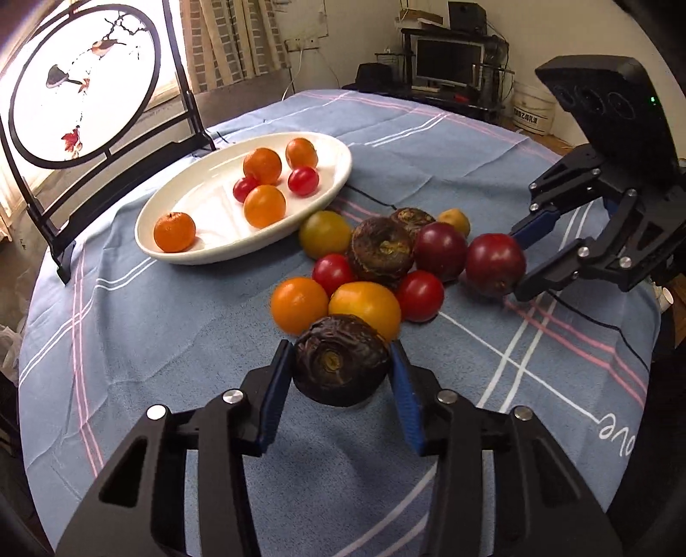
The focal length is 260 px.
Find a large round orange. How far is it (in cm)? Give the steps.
Location: (299, 300)
Edges: (274, 320), (321, 286)
Span in the image = sqrt((321 - 274)^2 + (320 - 286)^2) = 58 px
Physical span ≈ 3.3 cm
Distance = focal length * physical span / span in the image = 260 * 3.3 / 58 = 14.8 cm
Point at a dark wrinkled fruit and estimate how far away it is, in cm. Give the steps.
Location: (341, 356)
Edges: (303, 333), (374, 390)
Span in the image = sqrt((374 - 303)^2 + (390 - 333)^2) = 91 px
Physical span ≈ 4.0 cm
Distance = focal length * physical span / span in the image = 260 * 4.0 / 91 = 11.4 cm
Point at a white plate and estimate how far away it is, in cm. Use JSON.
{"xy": [201, 192], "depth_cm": 29.7}
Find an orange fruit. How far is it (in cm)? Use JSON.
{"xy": [175, 229], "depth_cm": 20.3}
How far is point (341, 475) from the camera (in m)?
0.103
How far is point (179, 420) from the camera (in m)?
0.065
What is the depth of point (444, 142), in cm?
34.2
